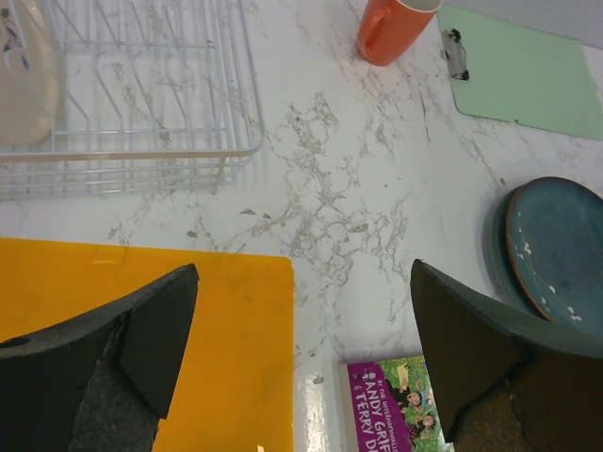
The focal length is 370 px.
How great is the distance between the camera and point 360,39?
469 millimetres

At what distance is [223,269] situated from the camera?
1.191 ft

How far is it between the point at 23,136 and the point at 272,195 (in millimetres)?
235

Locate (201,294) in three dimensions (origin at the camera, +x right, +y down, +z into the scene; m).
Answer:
(-0.100, 0.064, 0.350)

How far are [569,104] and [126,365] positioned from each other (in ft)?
2.457

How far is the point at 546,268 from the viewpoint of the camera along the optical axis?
1.498ft

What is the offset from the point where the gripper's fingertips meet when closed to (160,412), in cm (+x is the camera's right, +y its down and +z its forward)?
(-4.3, 3.8, -3.7)

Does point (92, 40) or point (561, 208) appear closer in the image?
point (92, 40)

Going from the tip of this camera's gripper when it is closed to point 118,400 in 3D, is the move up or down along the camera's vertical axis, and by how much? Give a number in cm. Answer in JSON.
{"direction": "down", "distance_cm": 2.3}

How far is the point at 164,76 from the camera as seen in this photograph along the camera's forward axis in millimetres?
418

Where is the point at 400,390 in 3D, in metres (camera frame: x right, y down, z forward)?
(0.089, 0.155, 0.348)

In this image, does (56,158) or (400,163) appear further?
(400,163)

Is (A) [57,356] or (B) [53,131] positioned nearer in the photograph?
(A) [57,356]

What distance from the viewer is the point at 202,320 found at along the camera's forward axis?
1.121 feet

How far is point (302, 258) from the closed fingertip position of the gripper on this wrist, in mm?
242

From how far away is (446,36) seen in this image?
575 millimetres

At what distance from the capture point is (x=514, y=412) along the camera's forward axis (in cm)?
7.4

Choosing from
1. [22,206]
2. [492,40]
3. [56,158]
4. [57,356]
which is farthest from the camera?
[492,40]

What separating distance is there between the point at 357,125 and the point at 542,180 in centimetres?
25.1

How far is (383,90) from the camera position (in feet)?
1.652

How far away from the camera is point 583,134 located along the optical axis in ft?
1.951

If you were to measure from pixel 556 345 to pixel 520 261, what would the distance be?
1.387ft

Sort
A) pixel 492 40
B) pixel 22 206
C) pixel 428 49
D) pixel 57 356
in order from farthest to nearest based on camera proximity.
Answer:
pixel 492 40 → pixel 428 49 → pixel 22 206 → pixel 57 356

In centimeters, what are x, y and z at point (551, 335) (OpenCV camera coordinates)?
(5.1, 2.2, 7.6)

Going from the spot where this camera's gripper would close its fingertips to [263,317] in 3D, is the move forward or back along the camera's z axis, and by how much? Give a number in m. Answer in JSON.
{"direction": "forward", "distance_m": 0.209}

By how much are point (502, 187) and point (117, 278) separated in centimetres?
48.5

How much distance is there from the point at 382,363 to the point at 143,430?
28.8cm
